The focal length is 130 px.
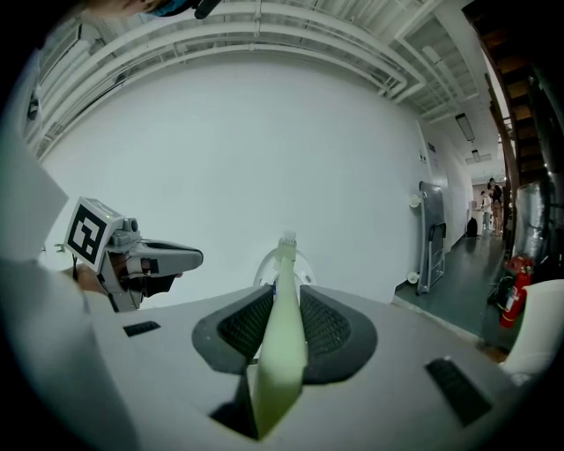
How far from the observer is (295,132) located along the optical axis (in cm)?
79.0

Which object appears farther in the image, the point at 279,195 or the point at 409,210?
the point at 409,210

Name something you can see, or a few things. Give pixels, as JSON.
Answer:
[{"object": "handle", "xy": [282, 336]}]

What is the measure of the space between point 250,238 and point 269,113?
83.3 centimetres

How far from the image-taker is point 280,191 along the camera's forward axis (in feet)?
2.549

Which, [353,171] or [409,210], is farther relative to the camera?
[409,210]

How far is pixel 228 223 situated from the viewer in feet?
2.360

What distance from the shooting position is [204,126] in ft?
2.199

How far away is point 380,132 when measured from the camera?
3.163ft

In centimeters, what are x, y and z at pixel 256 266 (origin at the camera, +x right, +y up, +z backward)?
(-17.1, -26.1, -75.3)

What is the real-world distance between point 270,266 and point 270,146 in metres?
0.708

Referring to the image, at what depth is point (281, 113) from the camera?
2.522ft

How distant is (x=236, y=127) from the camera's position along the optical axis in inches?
28.10

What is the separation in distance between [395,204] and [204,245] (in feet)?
4.995

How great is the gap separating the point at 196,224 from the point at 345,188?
985mm

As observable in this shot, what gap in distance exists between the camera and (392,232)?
100.7cm

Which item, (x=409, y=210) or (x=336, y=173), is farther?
(x=409, y=210)

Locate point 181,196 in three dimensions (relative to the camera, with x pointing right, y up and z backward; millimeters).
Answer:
(-603, 147, -661)
